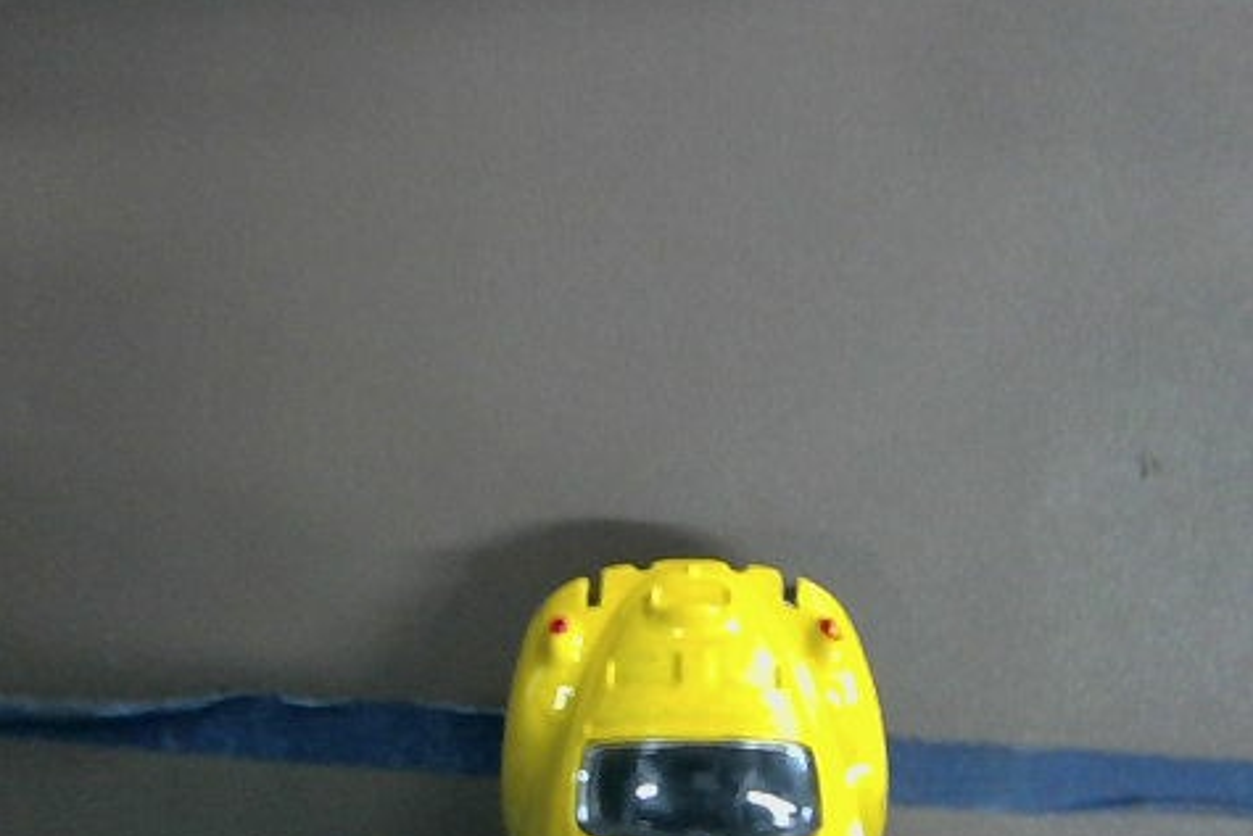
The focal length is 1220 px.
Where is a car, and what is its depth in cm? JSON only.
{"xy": [697, 745], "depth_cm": 13.7}
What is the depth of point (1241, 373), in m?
0.177
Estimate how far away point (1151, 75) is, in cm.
17.5
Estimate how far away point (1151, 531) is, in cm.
17.8
